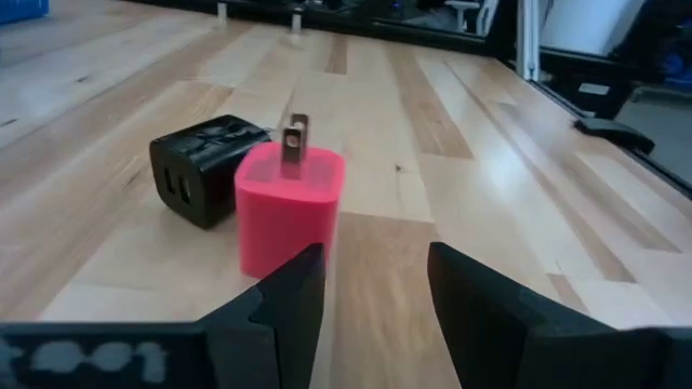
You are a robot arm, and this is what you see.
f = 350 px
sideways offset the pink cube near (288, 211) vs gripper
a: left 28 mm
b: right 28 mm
a: left 28 mm

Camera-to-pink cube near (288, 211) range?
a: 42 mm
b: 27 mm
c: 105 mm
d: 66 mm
c: 105 mm

